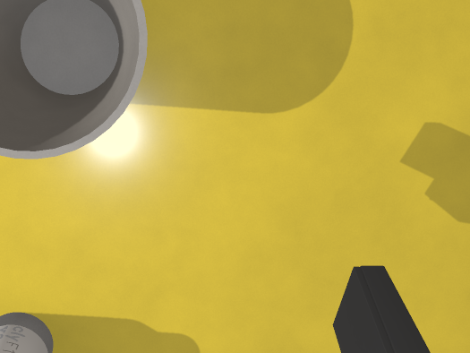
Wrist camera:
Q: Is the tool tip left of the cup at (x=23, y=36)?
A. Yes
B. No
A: B
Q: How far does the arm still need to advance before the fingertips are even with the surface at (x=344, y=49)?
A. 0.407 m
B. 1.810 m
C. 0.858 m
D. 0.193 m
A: D
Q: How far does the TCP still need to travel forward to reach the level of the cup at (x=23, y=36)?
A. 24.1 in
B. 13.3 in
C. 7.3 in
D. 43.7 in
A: C
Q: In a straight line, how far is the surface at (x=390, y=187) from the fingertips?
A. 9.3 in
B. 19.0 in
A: A
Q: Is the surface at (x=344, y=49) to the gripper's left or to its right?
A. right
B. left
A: A
